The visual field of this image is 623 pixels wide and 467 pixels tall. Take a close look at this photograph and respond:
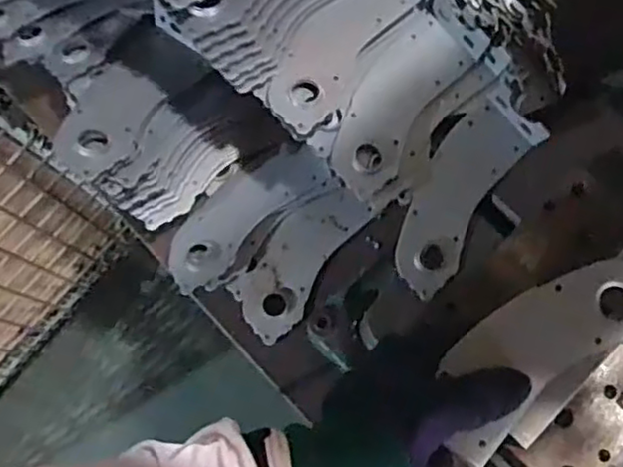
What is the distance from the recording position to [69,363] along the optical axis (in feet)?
4.46

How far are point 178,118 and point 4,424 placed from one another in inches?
37.43

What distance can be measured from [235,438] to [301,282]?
26.1 cm

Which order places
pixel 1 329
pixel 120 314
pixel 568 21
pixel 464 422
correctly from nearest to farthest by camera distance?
pixel 464 422
pixel 568 21
pixel 1 329
pixel 120 314

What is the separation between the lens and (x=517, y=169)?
57.6cm

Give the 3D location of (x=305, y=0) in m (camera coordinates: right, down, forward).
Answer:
(-0.003, -0.184, 0.540)

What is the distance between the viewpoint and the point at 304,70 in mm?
535

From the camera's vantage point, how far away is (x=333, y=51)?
0.55 m

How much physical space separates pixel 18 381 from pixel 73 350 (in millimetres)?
103

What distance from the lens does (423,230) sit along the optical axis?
558 mm

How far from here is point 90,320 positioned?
135.3 cm

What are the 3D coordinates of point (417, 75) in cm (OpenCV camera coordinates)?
(9.1, -13.5, 56.9)

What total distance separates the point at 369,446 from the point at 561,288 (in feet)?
0.53

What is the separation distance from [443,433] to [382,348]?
0.07 meters

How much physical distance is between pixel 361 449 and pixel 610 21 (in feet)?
1.75

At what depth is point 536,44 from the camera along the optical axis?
595mm

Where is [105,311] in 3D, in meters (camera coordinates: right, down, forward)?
(-0.385, 0.147, 1.362)

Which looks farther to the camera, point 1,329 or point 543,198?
point 1,329

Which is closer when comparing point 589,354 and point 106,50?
point 589,354

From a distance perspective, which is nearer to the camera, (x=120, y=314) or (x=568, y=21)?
(x=568, y=21)

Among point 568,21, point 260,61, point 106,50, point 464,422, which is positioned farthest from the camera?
point 568,21

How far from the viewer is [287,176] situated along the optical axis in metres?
0.65

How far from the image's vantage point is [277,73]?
1.747 ft
